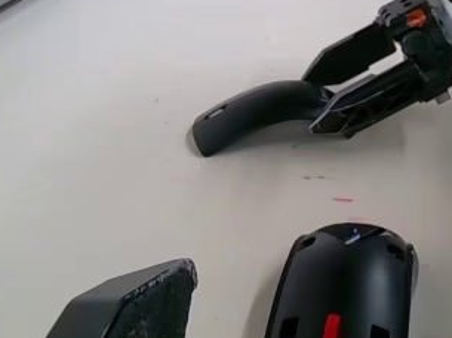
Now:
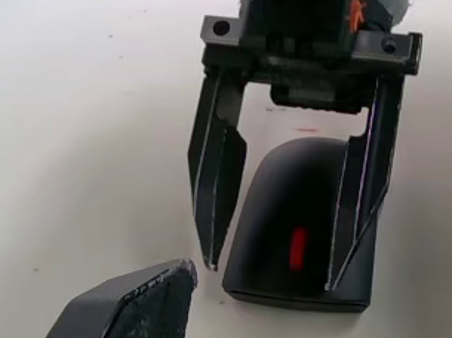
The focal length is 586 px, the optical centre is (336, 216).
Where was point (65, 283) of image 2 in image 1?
out of view
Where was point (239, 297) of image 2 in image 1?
out of view
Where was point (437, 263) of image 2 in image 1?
out of view
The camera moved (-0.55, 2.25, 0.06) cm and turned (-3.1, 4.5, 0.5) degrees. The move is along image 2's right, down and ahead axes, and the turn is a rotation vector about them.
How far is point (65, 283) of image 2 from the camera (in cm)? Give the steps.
In image 1: out of view, so can't triangulate
Depth ≈ 23.9 cm
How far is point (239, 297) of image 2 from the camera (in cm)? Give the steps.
In image 1: out of view, so can't triangulate
Depth ≈ 22.9 cm
